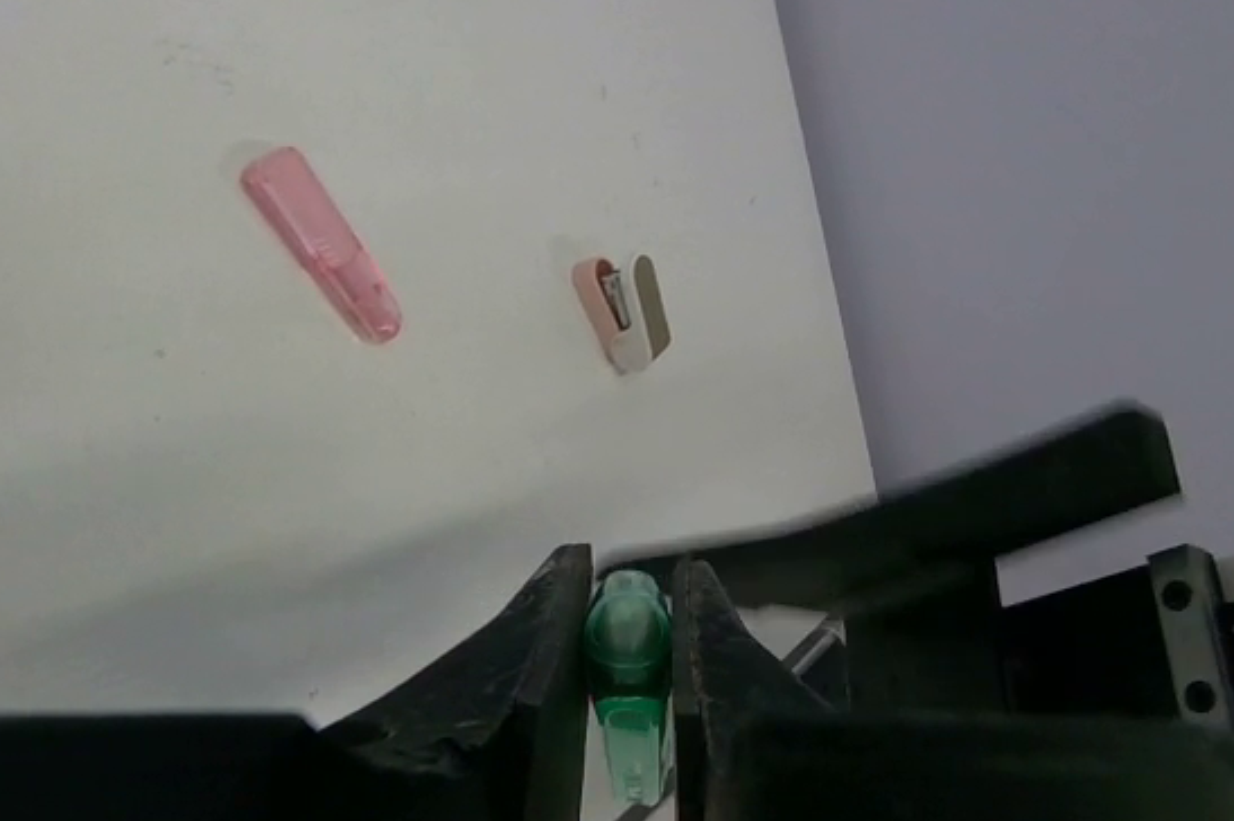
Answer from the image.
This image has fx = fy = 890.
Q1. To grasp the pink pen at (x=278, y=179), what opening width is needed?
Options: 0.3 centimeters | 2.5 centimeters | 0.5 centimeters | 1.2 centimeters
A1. 2.5 centimeters

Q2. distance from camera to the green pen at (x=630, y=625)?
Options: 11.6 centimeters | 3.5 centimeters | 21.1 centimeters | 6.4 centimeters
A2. 11.6 centimeters

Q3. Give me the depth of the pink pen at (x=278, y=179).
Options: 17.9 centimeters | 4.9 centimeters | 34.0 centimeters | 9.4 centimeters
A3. 34.0 centimeters

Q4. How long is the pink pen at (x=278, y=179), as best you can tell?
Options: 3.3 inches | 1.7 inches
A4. 3.3 inches

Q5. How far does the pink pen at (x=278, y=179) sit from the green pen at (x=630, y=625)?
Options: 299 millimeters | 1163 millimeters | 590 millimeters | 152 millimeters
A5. 299 millimeters

